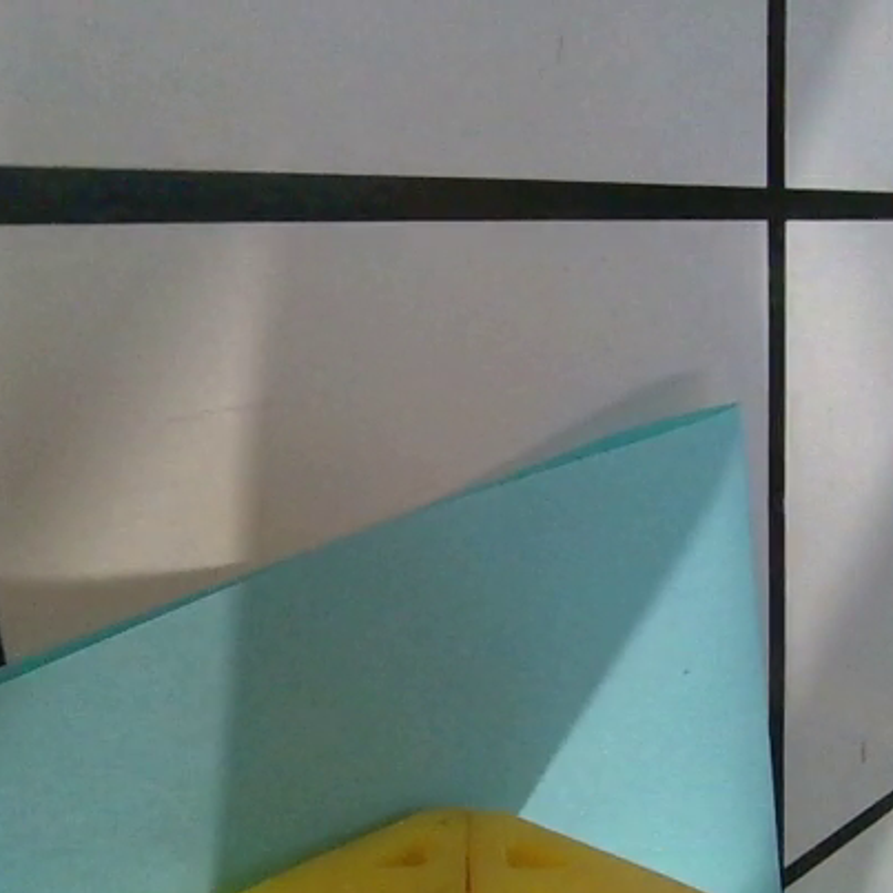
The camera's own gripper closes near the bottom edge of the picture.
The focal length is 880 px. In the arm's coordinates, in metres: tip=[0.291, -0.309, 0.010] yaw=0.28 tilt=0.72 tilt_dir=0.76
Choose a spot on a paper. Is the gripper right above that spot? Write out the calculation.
Paper: at (532, 648)
Spot straight below the gripper: (449, 851)
Gap right in the picture ≈ 0.010 m
Gap up in the picture ≈ 0.021 m
Picture right, in the arm's axes = (cos(yaw), sin(yaw)) = (cos(0.28), sin(0.28)) = (0.961, 0.276)
Picture up, in the arm's axes = (-sin(yaw), cos(yaw)) = (-0.276, 0.961)
Move = gap right · picture right + gap up · picture up = 0.010 · (0.961, 0.276) + 0.021 · (-0.276, 0.961) = (0.004, 0.023) m
New position = tip + move = (0.291, -0.309) + (0.004, 0.023) = (0.295, -0.286) m
Distance to move = √(0.004² + 0.023²) = 0.023 m
Lined up (within 0.02 m)? 0.023 ≥ 0.02, so no
